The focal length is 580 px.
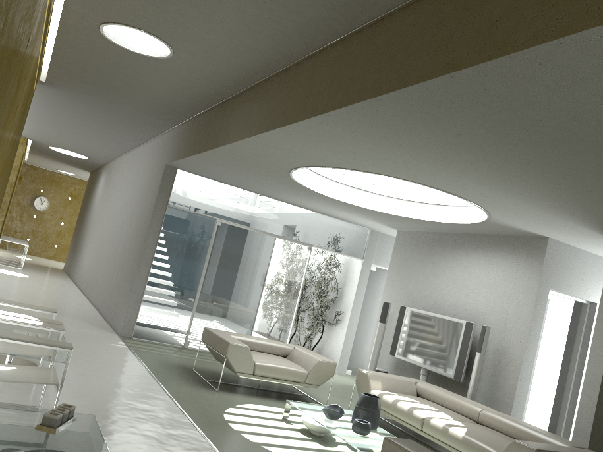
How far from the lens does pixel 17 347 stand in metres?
4.72

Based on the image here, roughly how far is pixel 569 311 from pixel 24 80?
6791mm

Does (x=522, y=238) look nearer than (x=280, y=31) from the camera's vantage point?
No

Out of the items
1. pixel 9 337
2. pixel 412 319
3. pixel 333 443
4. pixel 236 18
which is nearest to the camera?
pixel 9 337

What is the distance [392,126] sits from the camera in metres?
4.31

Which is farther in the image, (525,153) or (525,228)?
(525,228)

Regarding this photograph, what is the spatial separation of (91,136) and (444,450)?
360 inches

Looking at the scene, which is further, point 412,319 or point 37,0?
point 412,319

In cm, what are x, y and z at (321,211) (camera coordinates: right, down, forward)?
(35, -24, 1004)

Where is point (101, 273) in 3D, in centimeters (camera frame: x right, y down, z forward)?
(-407, 97, 1184)

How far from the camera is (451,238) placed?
8.72m

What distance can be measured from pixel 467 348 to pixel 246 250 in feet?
12.8

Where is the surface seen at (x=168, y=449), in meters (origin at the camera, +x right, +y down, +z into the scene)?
(-0.98, 1.65, 4.29)

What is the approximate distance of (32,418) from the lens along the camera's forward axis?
332 cm

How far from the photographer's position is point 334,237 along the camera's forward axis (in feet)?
34.1

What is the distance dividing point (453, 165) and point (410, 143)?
21.2 inches

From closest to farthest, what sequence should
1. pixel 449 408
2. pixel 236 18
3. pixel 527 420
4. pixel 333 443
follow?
pixel 236 18 → pixel 333 443 → pixel 449 408 → pixel 527 420

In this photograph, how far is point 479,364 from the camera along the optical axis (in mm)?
7149

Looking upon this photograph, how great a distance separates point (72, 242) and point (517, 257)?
588 inches

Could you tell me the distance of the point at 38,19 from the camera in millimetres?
4029

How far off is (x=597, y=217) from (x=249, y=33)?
364 centimetres

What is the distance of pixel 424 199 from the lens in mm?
8205

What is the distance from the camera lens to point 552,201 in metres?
5.37
